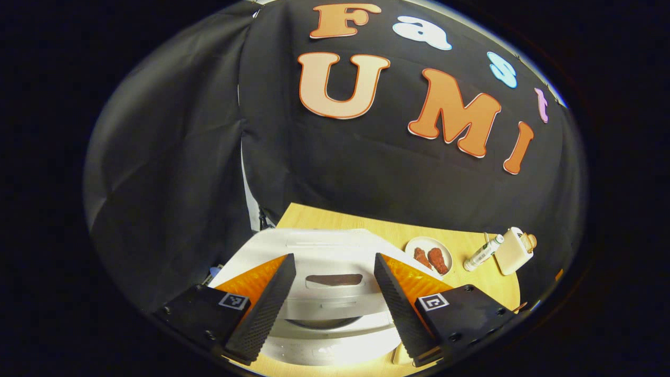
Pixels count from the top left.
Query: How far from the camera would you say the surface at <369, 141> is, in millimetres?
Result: 556 millimetres.
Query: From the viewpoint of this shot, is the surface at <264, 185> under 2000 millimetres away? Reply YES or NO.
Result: YES.
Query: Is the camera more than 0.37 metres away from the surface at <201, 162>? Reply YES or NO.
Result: YES.
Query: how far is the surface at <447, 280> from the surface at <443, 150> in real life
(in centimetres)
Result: 50.9 centimetres.
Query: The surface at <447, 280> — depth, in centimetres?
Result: 37.3 centimetres.
